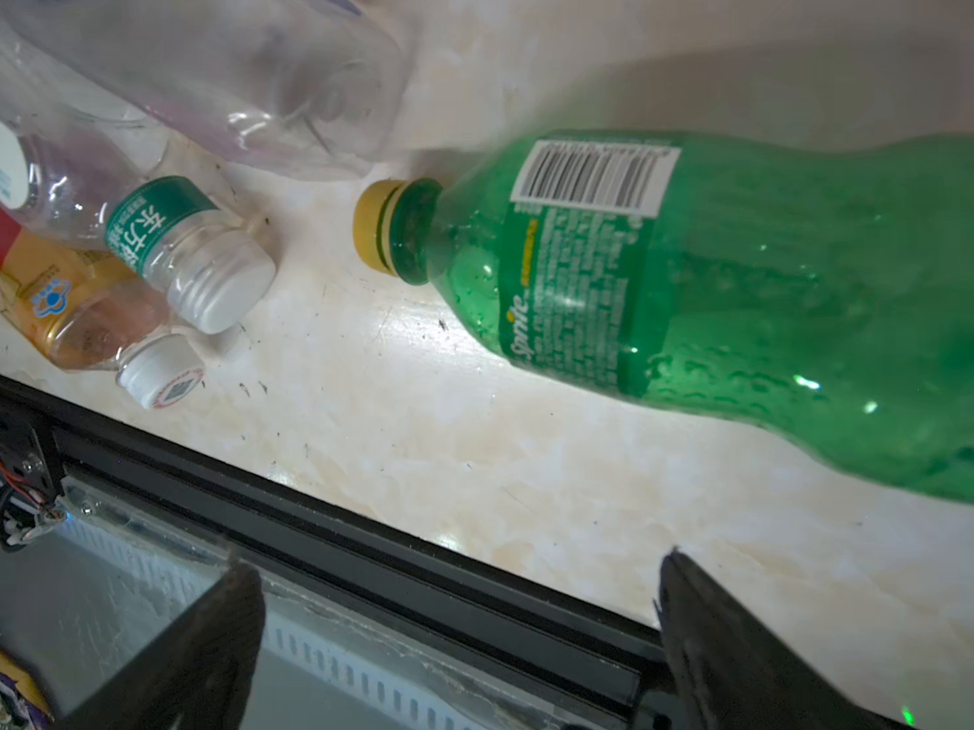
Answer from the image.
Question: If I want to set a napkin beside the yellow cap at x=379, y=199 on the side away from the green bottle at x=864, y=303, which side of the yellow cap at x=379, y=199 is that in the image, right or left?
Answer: Left.

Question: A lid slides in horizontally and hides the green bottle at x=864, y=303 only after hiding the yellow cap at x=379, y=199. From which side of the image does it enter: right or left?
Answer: Left.

